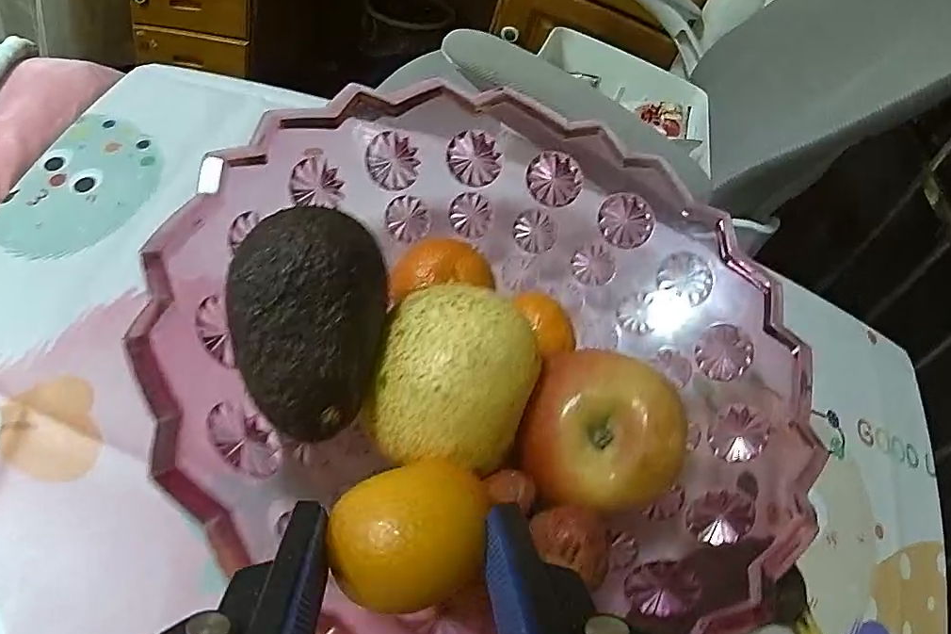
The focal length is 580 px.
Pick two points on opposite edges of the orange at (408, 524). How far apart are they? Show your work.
True size ≈ 3.1 cm
Opposite edges: (392, 468), (432, 608)
Size in pixels = √((432 - 392)² + (608 - 468)²) = 146 px
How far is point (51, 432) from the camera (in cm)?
21.8
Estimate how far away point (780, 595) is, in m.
0.211
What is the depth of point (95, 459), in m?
0.216
